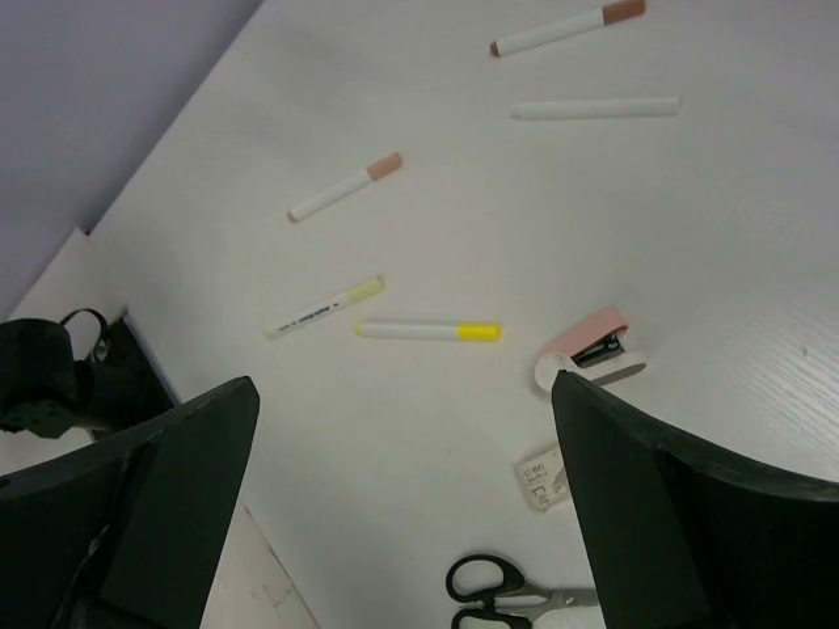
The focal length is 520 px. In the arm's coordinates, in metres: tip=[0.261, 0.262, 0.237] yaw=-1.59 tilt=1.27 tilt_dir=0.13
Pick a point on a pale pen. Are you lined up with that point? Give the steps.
Pale pen: at (325, 308)
Where the gripper would land if lowered vertically: (560, 455)
Offset right in the image ≈ -0.187 m
Offset up in the image ≈ 0.133 m
Image right, in the arm's axes = (cos(yaw), sin(yaw)) = (cos(-1.59), sin(-1.59)) = (-0.019, -1.000)
Image up, in the arm's axes = (-sin(yaw), cos(yaw)) = (1.000, -0.019)
Move = offset right · image right + offset up · image up = -0.187 · (-0.019, -1.000) + 0.133 · (1.000, -0.019) = (0.137, 0.184) m
Goal = tip + move = (0.261, 0.262) + (0.137, 0.184) = (0.398, 0.446) m
Length of the move = √(0.137² + 0.184²) = 0.229 m
Lined up (within 0.02 m)? 0.229 ≥ 0.02, so no
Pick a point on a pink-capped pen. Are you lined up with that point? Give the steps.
Pink-capped pen: at (344, 188)
Where the gripper would land if lowered vertically: (560, 455)
Offset right in the image ≈ -0.170 m
Offset up in the image ≈ 0.248 m
Image right, in the arm's axes = (cos(yaw), sin(yaw)) = (cos(-1.59), sin(-1.59)) = (-0.019, -1.000)
Image up, in the arm's axes = (-sin(yaw), cos(yaw)) = (1.000, -0.019)
Move = offset right · image right + offset up · image up = -0.170 · (-0.019, -1.000) + 0.248 · (1.000, -0.019) = (0.251, 0.165) m
Goal = tip + move = (0.261, 0.262) + (0.251, 0.165) = (0.512, 0.427) m
Length of the move = √(0.251² + 0.165²) = 0.300 m
Lined up (within 0.02 m)? 0.300 ≥ 0.02, so no
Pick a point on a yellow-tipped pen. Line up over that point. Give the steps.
Yellow-tipped pen: at (426, 332)
Where the gripper would land if lowered vertically: (560, 455)
Offset right in the image ≈ -0.090 m
Offset up in the image ≈ 0.096 m
Image right, in the arm's axes = (cos(yaw), sin(yaw)) = (cos(-1.59), sin(-1.59)) = (-0.019, -1.000)
Image up, in the arm's axes = (-sin(yaw), cos(yaw)) = (1.000, -0.019)
Move = offset right · image right + offset up · image up = -0.090 · (-0.019, -1.000) + 0.096 · (1.000, -0.019) = (0.098, 0.088) m
Goal = tip + move = (0.261, 0.262) + (0.098, 0.088) = (0.359, 0.350) m
Length of the move = √(0.098² + 0.088²) = 0.132 m
Lined up already (within 0.02 m)? 0.132 ≥ 0.02, so no
